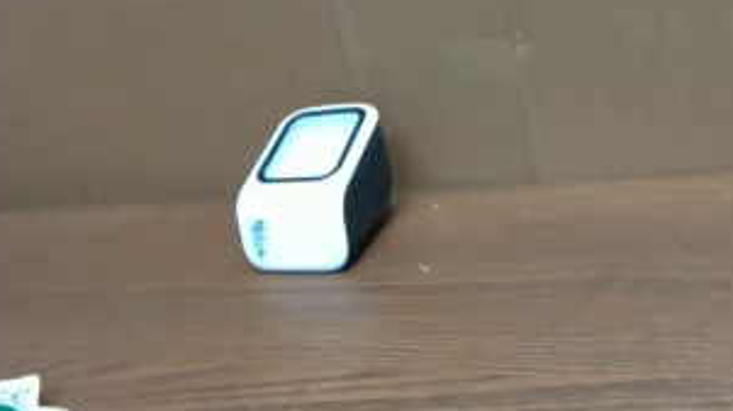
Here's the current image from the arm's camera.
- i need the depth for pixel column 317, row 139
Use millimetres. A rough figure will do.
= 621
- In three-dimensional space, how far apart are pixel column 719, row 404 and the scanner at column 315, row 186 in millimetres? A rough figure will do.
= 320
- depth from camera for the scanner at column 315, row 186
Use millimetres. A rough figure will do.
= 579
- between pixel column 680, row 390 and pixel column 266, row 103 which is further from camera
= pixel column 266, row 103
